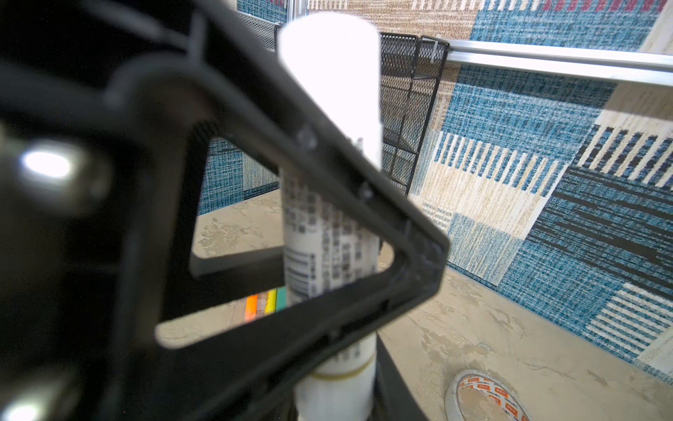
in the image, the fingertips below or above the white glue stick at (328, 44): below
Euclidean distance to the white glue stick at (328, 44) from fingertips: 9 centimetres
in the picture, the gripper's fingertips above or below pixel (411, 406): above
